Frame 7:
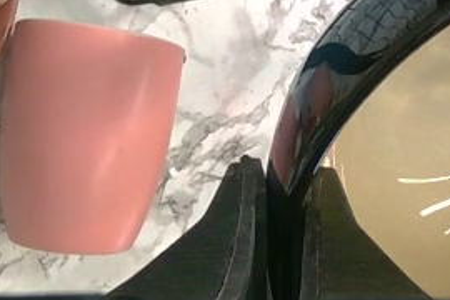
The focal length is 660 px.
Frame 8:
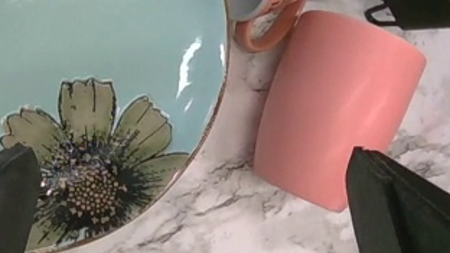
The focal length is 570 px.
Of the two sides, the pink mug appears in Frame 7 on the left.
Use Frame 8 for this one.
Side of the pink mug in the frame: right.
